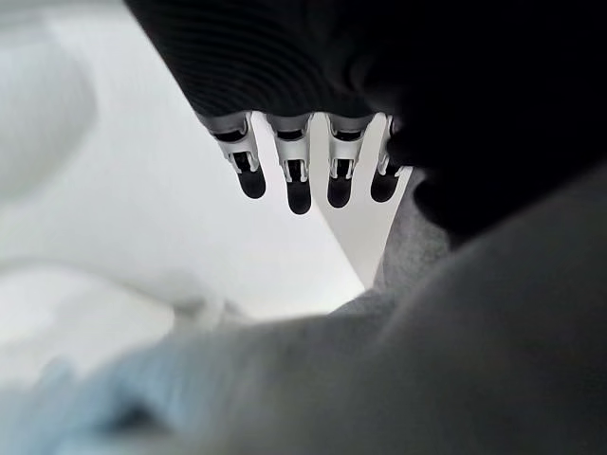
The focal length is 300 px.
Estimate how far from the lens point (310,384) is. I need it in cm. 8.6 centimetres
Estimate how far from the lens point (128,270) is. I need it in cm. 49.1 centimetres
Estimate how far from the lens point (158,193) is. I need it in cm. 41.5 centimetres
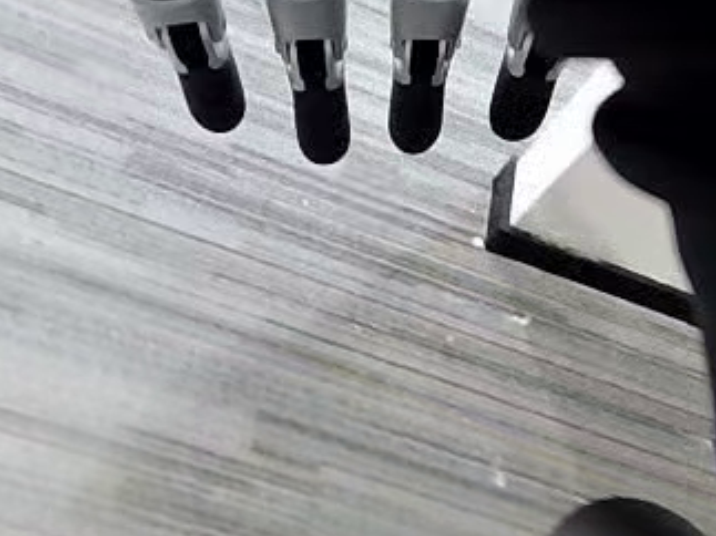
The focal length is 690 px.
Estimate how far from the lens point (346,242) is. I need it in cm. 67.9 centimetres
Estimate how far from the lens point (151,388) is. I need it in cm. 57.8 centimetres
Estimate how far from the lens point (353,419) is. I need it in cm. 62.4 centimetres
